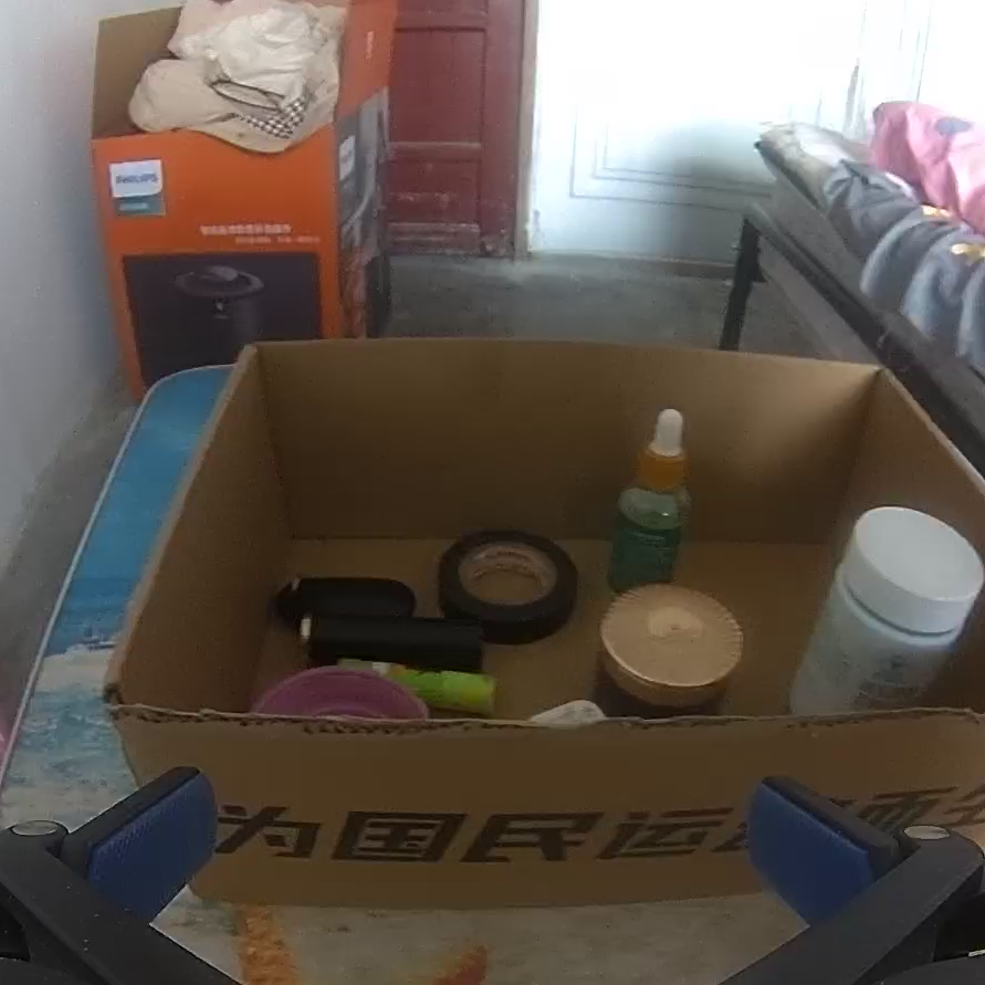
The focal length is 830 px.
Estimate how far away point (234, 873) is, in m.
0.243
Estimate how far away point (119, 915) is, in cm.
7.4
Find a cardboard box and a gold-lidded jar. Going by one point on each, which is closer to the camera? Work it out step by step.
Cardboard box: at (341, 457), depth ≈ 37.7 cm
Gold-lidded jar: at (672, 647), depth ≈ 30.0 cm
Compare the depths: 30.0 < 37.7
Closer to the camera: gold-lidded jar
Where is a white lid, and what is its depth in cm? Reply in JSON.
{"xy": [911, 567], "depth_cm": 24.4}
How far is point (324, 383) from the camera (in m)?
0.352
